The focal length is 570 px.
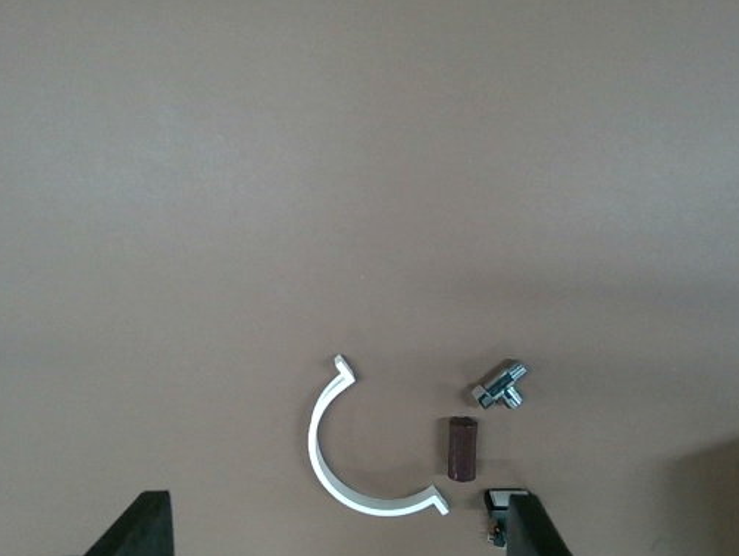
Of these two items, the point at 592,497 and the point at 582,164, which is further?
the point at 592,497

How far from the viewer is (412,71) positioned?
554 millimetres

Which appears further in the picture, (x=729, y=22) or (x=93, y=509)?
(x=93, y=509)

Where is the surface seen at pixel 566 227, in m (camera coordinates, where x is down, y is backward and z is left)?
(-0.051, -0.572, -0.197)

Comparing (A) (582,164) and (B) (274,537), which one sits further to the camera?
(B) (274,537)

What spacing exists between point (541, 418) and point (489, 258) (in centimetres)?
18.0

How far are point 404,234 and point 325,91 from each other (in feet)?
0.511

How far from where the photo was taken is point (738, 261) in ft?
1.894

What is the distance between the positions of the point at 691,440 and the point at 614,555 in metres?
0.153

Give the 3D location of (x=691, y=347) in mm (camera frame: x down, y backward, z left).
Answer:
(73, -587, -337)

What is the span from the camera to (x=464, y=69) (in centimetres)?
55.4

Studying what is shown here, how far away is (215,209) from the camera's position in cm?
56.6

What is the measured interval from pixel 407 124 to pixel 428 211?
0.085 metres

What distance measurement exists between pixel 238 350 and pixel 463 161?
0.295 m

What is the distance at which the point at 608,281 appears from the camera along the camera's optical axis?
57.8 centimetres

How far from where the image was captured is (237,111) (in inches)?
21.88

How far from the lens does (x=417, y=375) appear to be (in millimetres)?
586

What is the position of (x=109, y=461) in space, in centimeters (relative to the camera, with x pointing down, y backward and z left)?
(19.3, -59.1, 27.5)

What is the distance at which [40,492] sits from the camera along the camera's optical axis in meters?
0.594

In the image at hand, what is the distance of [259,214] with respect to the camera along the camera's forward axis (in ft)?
1.859

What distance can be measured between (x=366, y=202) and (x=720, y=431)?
452 millimetres
